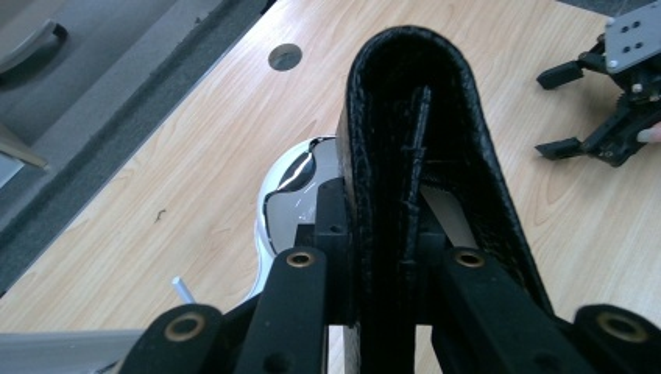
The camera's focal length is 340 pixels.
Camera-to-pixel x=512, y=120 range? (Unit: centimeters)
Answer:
About 39 centimetres.
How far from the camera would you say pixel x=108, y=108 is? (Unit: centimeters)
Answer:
About 132 centimetres.
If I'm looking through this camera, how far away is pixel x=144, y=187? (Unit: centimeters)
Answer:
About 44 centimetres.
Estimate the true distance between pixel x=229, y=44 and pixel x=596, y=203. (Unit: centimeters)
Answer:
About 135 centimetres.
